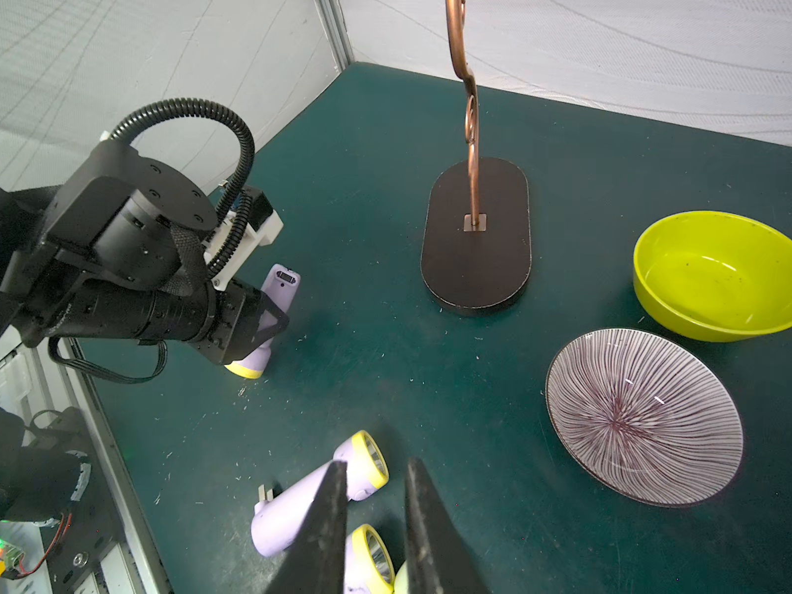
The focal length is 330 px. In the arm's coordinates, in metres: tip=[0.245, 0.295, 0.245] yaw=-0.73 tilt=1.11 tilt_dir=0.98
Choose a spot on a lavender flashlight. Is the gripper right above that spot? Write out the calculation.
Lavender flashlight: at (280, 514)
Going straight down, the gripper lands at: (445, 528)
Error right in the image ≈ -0.134 m
Error up in the image ≈ 0.007 m
Image right, in the arm's axes = (cos(yaw), sin(yaw)) = (cos(-0.73), sin(-0.73)) = (0.745, -0.667)
Image up, in the arm's axes = (-sin(yaw), cos(yaw)) = (0.667, 0.745)
Move = error right × image right + error up × image up = -0.134 × (0.745, -0.667) + 0.007 × (0.667, 0.745) = (-0.095, 0.095) m
Goal = tip + move = (0.245, 0.295) + (-0.095, 0.095) = (0.150, 0.390) m
Length of the move = √((-0.095)² + 0.095²) = 0.134 m
Lined up (within 0.02 m)? 0.134 ≥ 0.02, so no
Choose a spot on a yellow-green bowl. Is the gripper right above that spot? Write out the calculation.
Yellow-green bowl: at (726, 281)
Going straight down, the gripper lands at: (445, 528)
Error right in the image ≈ 0.281 m
Error up in the image ≈ 0.178 m
Image right, in the arm's axes = (cos(yaw), sin(yaw)) = (cos(-0.73), sin(-0.73)) = (0.745, -0.667)
Image up, in the arm's axes = (-sin(yaw), cos(yaw)) = (0.667, 0.745)
Move = error right × image right + error up × image up = 0.281 × (0.745, -0.667) + 0.178 × (0.667, 0.745) = (0.328, -0.055) m
Goal = tip + move = (0.245, 0.295) + (0.328, -0.055) = (0.573, 0.240) m
Length of the move = √(0.328² + (-0.055)²) = 0.333 m
Lined up (within 0.02 m)? 0.333 ≥ 0.02, so no
